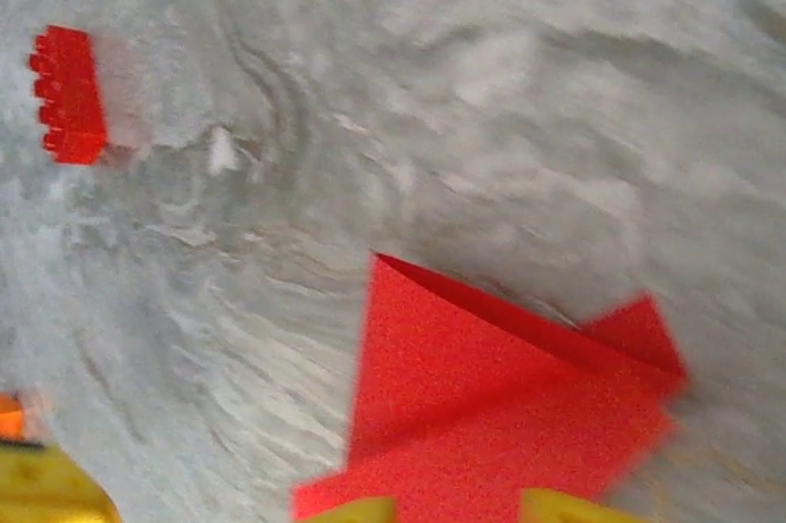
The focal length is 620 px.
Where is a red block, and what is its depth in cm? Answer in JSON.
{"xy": [75, 138], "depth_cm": 31.1}
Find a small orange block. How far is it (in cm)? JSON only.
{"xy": [0, 414], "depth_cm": 49.7}
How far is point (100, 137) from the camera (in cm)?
31.8
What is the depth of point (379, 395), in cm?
14.9
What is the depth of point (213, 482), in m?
0.26
